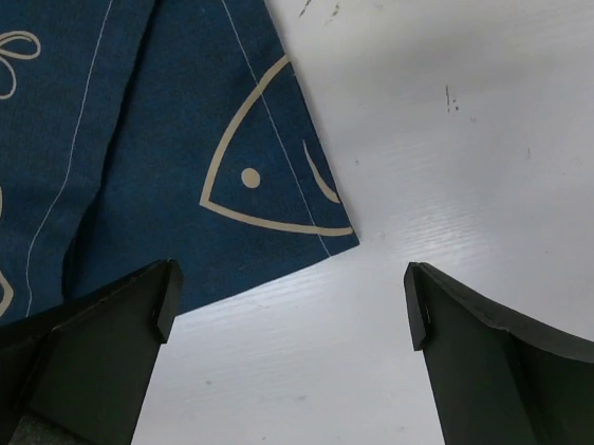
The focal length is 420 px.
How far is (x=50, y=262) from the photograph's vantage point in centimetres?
23.1

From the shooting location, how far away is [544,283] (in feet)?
0.819

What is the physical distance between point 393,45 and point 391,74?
0.044ft

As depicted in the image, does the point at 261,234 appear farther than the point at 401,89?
Yes

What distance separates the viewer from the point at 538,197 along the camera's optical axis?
0.229 m

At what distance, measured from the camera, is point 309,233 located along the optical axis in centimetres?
23.8

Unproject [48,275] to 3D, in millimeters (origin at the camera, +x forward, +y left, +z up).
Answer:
(235, 140, -30)

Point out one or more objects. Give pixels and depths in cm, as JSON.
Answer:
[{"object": "navy cloth", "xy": [119, 126], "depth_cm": 21.8}]

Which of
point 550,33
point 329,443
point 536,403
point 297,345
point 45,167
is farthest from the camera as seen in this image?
point 329,443

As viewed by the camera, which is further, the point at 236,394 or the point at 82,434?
the point at 236,394

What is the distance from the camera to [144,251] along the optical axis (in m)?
0.243

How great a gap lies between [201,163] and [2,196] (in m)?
0.111

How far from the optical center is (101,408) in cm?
10.2

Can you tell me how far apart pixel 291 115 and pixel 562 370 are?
0.177m

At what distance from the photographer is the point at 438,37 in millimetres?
200

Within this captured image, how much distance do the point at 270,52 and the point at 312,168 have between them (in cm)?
6.2

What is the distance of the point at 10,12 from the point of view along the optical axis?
19.9 cm

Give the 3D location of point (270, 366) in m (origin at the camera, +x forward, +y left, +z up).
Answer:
(0.276, 0.018, -0.095)
